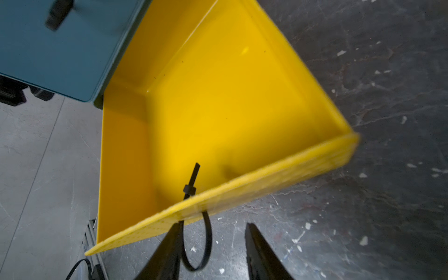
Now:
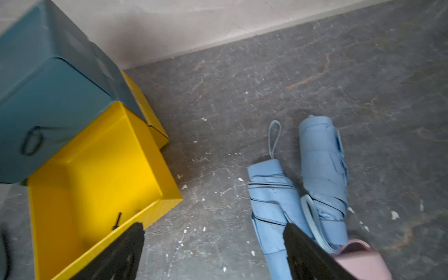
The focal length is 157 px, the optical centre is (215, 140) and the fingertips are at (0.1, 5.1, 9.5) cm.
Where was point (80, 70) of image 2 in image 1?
out of view
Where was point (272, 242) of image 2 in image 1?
out of view
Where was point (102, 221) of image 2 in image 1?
[177, 173]
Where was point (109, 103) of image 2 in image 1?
out of view
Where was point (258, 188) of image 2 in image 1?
out of view
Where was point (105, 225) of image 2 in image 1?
[179, 179]
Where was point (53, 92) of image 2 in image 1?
out of view
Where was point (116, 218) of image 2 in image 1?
[191, 171]
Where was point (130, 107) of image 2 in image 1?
out of view
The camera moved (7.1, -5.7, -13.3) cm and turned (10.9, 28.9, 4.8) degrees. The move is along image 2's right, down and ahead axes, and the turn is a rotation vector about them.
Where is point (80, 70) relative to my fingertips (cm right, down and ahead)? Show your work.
In image 1: out of view, so can't triangulate
Depth ≈ 18.6 cm
Right of the camera ≈ -16.1 cm
Down from the camera ≈ -7.7 cm
Offset = (right, down, depth) - fingertips = (-16.1, -7.7, 18.6) - (0.1, 5.1, 9.5) = (-16.2, -12.8, 9.1) cm
Between the fingers? no
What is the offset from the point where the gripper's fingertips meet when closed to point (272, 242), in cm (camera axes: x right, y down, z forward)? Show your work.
In image 1: out of view, so can't triangulate
Depth ≈ 21.1 cm
Right of the camera ≈ 7.7 cm
Down from the camera ≈ 12.8 cm
Offset = (right, down, depth) - fingertips = (7.7, 12.8, 21.1) - (0.1, 5.1, 9.5) = (7.6, 7.7, 11.6) cm
Between the fingers? no
